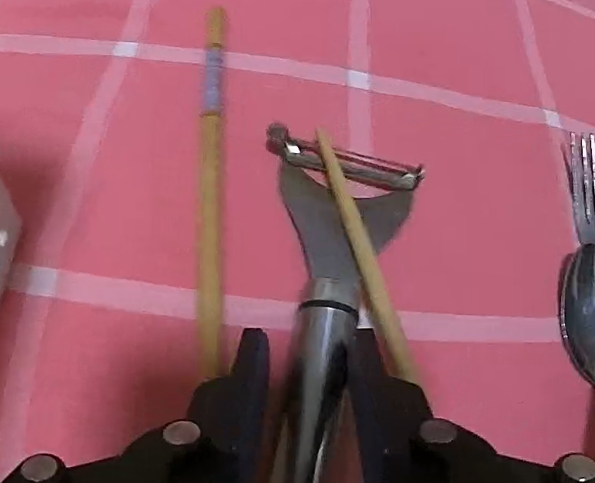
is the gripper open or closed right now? the gripper looks open, with a gap between its two black fingers.
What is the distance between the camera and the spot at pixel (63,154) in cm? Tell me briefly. Close to 15.5 cm.
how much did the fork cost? i can't tell what the fork cost from a photo.
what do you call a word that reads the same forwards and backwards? it's called a palindrome.
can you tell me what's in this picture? a black gripper is reaching over a pink checked cloth with a metal peeler, two wooden chopsticks, and part of a fork and a spoon at the right edge.
